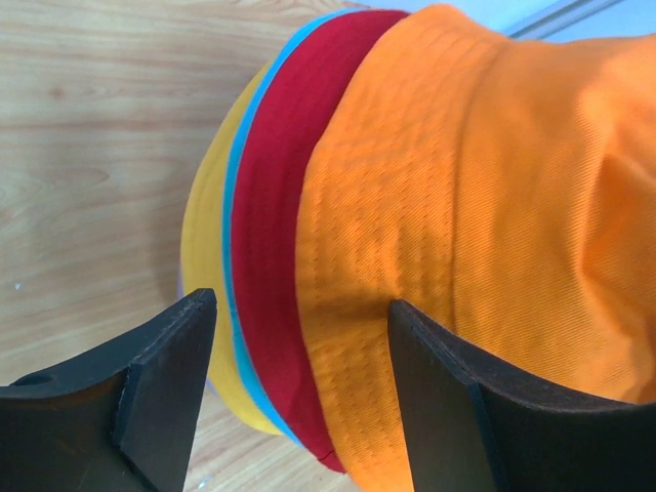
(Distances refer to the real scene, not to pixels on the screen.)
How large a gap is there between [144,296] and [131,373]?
204 mm

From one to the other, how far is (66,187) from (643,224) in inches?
10.48

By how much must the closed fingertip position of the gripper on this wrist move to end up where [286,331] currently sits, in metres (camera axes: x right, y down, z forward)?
(-0.006, 0.011, 0.011)

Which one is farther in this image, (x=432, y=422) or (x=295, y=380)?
(x=295, y=380)

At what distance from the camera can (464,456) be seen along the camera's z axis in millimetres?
78

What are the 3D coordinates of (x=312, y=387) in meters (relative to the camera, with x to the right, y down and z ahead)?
(-0.006, 0.052, 0.162)

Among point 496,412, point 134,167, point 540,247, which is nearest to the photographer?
point 496,412

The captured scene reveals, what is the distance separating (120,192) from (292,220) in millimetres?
162

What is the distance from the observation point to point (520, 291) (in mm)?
130

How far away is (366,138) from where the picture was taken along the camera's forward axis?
0.154 metres

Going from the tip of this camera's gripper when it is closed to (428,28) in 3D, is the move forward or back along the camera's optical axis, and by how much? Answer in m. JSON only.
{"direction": "forward", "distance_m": 0.029}

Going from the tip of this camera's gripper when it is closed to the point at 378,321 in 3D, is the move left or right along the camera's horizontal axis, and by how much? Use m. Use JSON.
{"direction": "right", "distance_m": 0.026}

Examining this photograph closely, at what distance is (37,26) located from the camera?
24.7 centimetres

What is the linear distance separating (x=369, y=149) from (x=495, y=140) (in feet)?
0.131

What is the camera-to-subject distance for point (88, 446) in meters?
0.061

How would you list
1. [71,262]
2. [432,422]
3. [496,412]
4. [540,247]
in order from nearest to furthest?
1. [496,412]
2. [432,422]
3. [540,247]
4. [71,262]

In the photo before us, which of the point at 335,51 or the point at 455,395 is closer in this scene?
the point at 455,395

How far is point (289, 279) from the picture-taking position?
0.157m

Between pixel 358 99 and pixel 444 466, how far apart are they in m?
0.121

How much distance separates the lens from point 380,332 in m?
0.149

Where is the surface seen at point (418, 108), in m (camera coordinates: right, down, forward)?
(0.031, -0.048, 0.155)

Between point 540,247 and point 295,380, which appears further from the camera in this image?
point 295,380

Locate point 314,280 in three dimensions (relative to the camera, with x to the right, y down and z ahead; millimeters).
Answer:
(-5, 12, 149)

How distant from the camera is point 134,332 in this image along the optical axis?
101mm

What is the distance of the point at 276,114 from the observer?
0.551 feet

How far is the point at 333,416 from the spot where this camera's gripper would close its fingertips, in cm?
4.3

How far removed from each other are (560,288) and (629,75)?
2.62 inches
